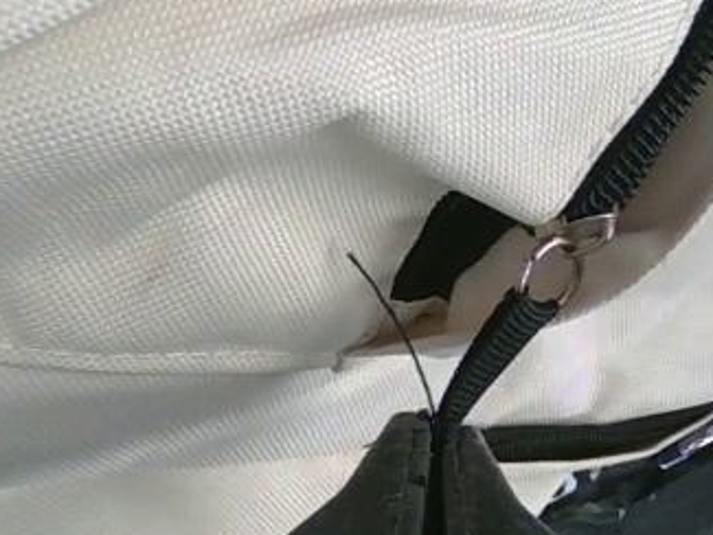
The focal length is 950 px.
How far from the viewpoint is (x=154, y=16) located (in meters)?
0.100

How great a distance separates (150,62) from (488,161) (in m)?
0.043

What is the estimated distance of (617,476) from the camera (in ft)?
1.175

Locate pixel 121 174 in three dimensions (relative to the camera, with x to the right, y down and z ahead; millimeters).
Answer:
(-26, -10, 111)

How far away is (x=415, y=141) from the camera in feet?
0.378

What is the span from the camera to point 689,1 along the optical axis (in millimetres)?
119

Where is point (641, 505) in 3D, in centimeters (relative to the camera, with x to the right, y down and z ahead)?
(11.7, 9.7, 37.4)

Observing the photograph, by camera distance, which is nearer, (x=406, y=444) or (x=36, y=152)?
(x=36, y=152)

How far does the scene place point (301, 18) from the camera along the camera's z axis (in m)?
0.104

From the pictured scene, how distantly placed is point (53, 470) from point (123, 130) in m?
0.064

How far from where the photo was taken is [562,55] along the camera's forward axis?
0.117 meters

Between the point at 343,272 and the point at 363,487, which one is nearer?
the point at 363,487

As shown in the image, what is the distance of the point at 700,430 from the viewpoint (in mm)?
375

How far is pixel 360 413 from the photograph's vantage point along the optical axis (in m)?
0.167

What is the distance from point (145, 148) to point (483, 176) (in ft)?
0.136

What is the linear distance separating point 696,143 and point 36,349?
0.102 metres

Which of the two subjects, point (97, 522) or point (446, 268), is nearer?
point (446, 268)
